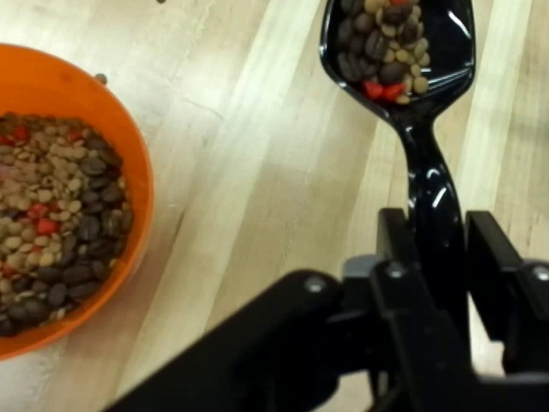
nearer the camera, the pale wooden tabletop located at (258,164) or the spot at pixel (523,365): spot at pixel (523,365)
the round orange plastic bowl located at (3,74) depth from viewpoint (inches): 9.4
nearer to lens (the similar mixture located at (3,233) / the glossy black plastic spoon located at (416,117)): glossy black plastic spoon
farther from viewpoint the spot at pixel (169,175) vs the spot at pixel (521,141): spot at pixel (521,141)
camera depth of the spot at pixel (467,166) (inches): 12.1
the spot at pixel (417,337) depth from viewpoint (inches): 3.7
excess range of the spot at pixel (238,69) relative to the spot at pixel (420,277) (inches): 6.8
